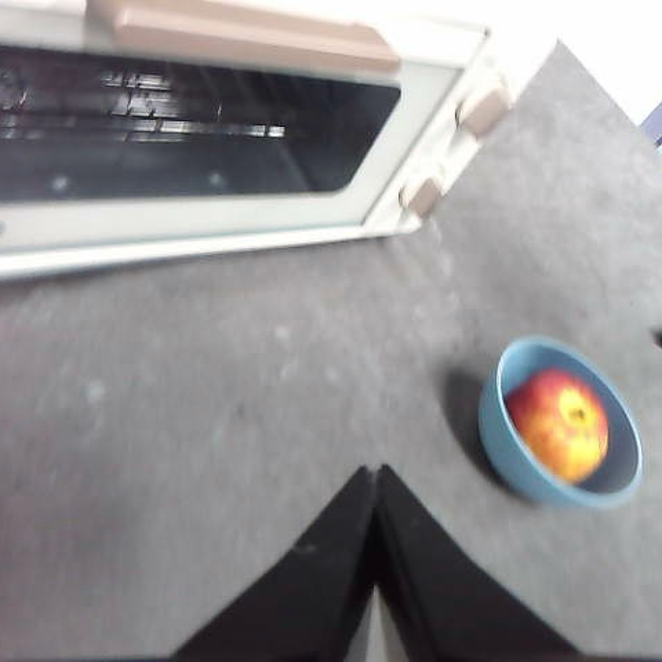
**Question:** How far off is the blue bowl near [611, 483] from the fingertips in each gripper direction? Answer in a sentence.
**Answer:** The end effector reaches the blue bowl with its fingertips after moving 159 millimeters right, 175 millimeters down and 259 millimeters forward.

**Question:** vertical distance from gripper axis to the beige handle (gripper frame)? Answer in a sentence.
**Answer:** In the gripper's frame, the beige handle sits relative to its pointing line, up or down, at 94 millimeters up.

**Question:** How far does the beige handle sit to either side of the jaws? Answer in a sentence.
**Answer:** The left/right gap between the gripper fingers and the beige handle measures 68 millimeters left.

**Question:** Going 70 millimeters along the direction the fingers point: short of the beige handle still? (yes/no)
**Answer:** Yes

